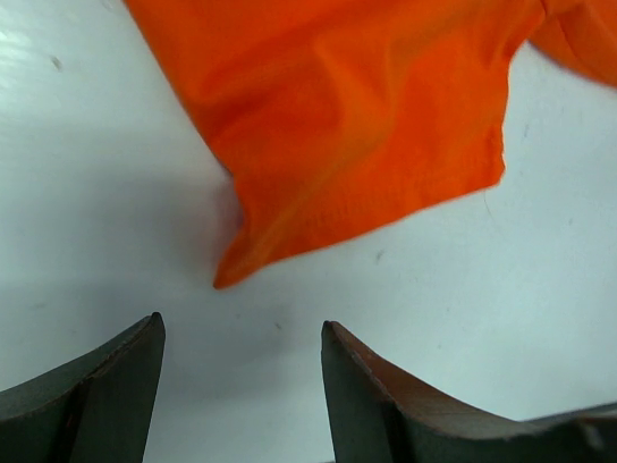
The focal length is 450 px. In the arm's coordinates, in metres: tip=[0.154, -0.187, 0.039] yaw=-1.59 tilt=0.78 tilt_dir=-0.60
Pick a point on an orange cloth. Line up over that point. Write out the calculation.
Orange cloth: at (349, 114)
Where the gripper would land: (208, 302)
Gap right in the image ≈ 0.042 m
Gap up in the image ≈ 0.070 m
Image right, in the arm's axes = (cos(yaw), sin(yaw)) = (cos(-1.59), sin(-1.59)) = (-0.019, -1.000)
Image up, in the arm's axes = (-sin(yaw), cos(yaw)) = (1.000, -0.019)
Move = gap right · image right + gap up · image up = 0.042 · (-0.019, -1.000) + 0.070 · (1.000, -0.019) = (0.069, -0.043) m
Target = tip + move = (0.154, -0.187) + (0.069, -0.043) = (0.223, -0.230) m
Distance to move = √(0.069² + (-0.043)²) = 0.081 m
Lined up to begin with (within 0.02 m)? 0.081 ≥ 0.02, so no
